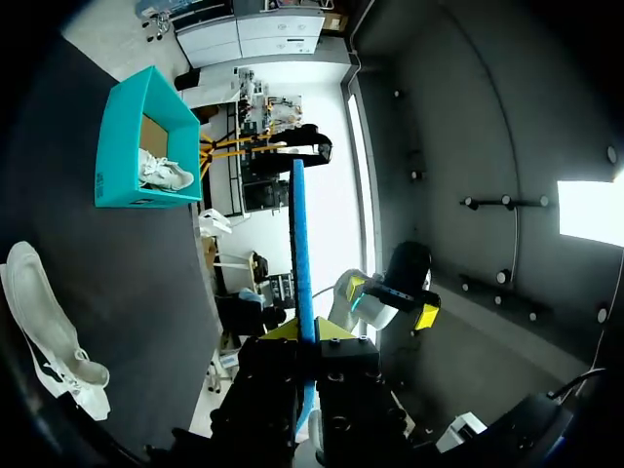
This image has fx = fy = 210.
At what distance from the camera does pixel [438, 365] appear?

2.493 metres

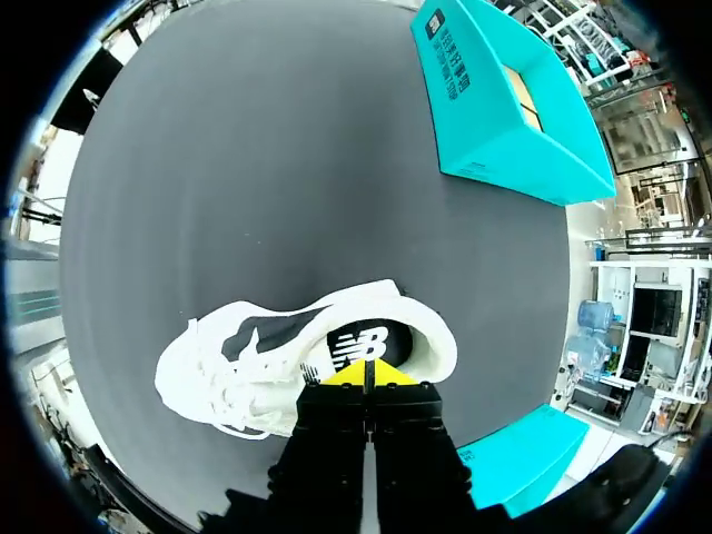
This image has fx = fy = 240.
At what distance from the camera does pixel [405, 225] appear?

0.251 metres

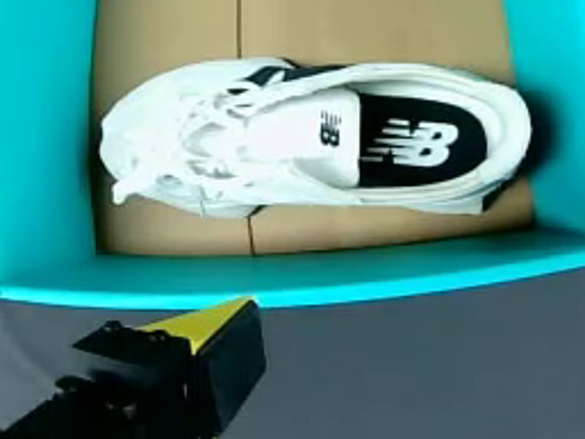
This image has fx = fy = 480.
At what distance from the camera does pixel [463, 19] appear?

0.319 metres

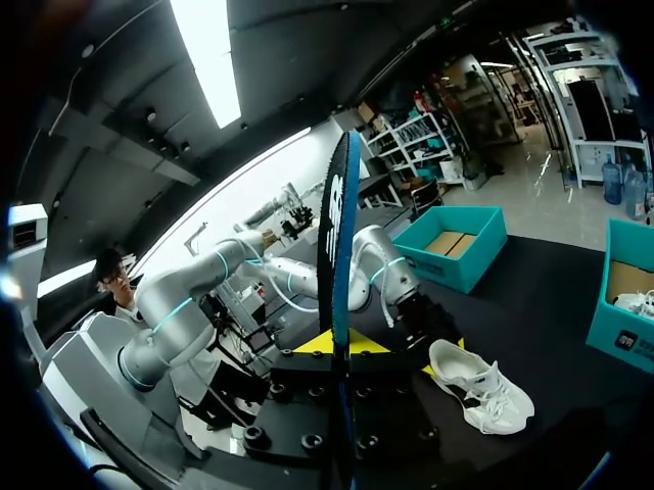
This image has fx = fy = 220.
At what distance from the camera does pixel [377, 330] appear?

0.688 metres

